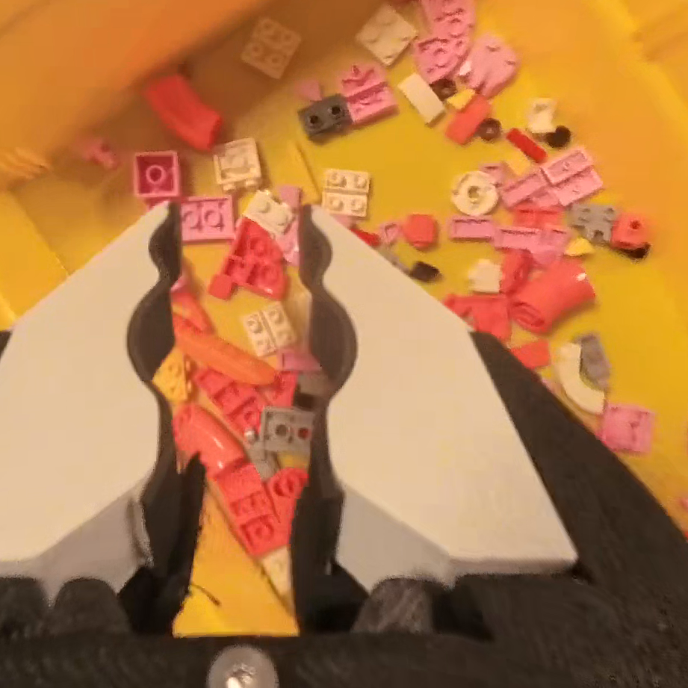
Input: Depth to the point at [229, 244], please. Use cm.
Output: The distance from the camera to the point at [229, 244] is 21.8 cm.
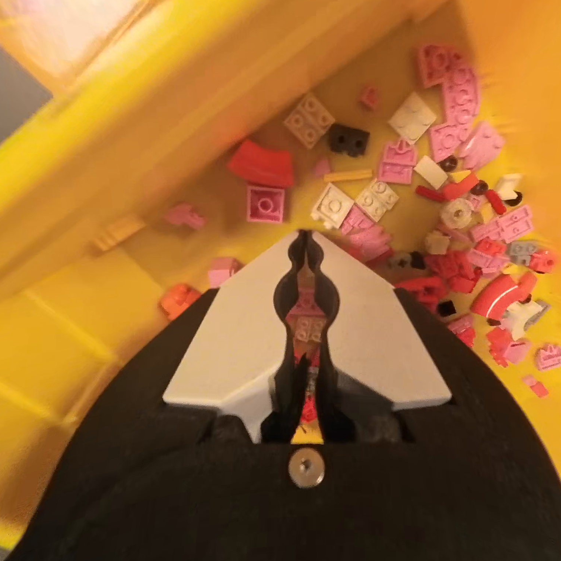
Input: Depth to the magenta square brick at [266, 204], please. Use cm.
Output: The distance from the camera to the magenta square brick at [266, 204] is 14.0 cm.
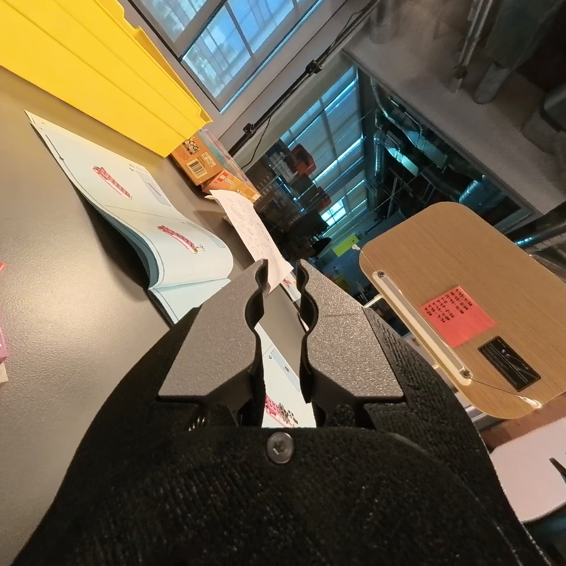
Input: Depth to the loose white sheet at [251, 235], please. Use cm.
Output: The distance from the camera to the loose white sheet at [251, 235] is 40.5 cm.
